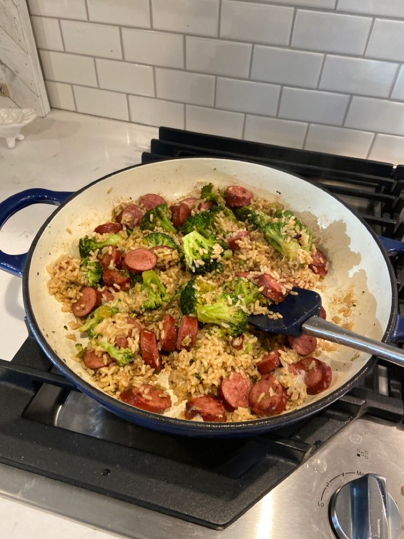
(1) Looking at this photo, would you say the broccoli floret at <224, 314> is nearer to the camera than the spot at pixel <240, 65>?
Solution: yes
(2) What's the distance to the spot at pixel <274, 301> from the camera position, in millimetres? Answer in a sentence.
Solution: From where the picture was taken, the spot at pixel <274, 301> is about 483 millimetres away.
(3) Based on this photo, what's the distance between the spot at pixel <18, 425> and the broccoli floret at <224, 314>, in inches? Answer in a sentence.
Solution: As the crow flies, the spot at pixel <18, 425> to the broccoli floret at <224, 314> is 7.1 inches.
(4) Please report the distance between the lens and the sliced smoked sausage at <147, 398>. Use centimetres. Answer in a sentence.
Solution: The sliced smoked sausage at <147, 398> sits 42.7 centimetres from the camera.
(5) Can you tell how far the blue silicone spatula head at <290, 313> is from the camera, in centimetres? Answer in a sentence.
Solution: From the lens, the blue silicone spatula head at <290, 313> is about 46.8 centimetres away.
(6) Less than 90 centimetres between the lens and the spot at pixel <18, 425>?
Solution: yes
